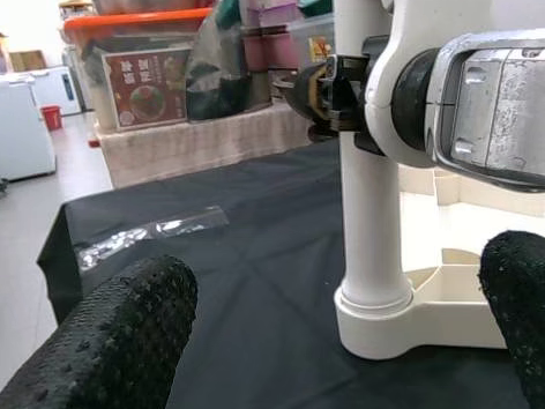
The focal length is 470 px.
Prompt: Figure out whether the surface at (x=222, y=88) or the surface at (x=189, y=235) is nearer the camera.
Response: The surface at (x=189, y=235).

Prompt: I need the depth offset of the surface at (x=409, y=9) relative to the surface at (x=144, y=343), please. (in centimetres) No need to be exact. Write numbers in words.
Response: Twelve centimetres.

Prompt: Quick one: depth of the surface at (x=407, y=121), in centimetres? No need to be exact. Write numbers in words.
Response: Twenty centimetres.

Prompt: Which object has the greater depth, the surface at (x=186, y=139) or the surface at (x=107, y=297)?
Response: The surface at (x=186, y=139).

